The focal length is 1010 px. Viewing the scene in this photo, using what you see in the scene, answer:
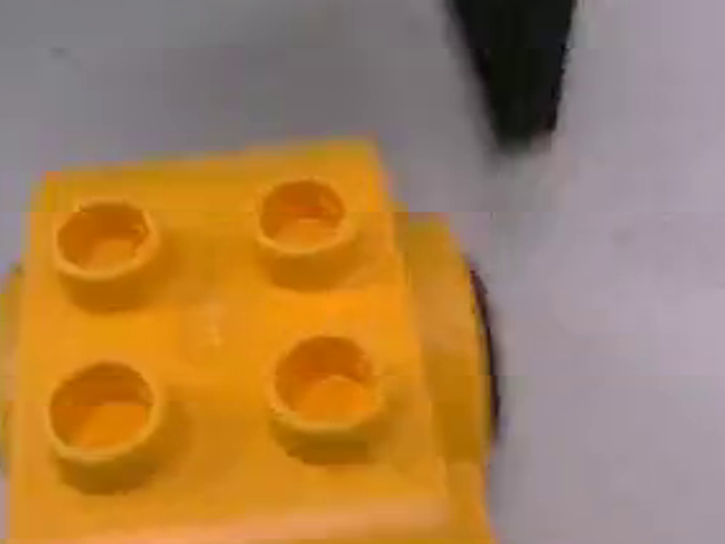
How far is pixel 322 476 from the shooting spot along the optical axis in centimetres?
8.0

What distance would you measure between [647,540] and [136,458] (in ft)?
0.251

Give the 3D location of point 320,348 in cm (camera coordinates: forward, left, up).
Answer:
(8.5, 0.4, -0.7)

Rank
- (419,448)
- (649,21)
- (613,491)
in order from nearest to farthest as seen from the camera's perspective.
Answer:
(419,448) < (613,491) < (649,21)

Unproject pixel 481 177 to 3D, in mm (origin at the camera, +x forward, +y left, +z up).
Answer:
(168, -20, 16)

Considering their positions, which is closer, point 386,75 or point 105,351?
point 105,351

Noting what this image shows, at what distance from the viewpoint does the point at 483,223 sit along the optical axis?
16.2 centimetres

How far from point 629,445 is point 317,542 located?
72 mm

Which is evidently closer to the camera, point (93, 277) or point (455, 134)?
point (93, 277)

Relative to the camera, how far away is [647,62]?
0.607 ft

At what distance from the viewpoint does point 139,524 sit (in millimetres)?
78

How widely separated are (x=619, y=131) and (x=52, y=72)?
4.06 inches

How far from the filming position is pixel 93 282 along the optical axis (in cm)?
8.9

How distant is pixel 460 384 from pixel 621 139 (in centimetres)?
9.0

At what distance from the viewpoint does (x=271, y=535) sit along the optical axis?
78 millimetres

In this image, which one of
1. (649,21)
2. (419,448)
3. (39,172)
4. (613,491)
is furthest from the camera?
(649,21)

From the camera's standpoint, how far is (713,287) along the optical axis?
0.153 meters

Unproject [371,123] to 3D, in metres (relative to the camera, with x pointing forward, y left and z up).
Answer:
(0.177, -0.002, 0.026)

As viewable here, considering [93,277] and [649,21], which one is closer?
[93,277]

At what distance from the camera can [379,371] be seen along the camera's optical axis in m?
0.085

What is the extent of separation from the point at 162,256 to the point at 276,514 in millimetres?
27

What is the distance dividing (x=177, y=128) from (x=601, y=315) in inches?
3.13

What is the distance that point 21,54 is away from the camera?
19.0 cm
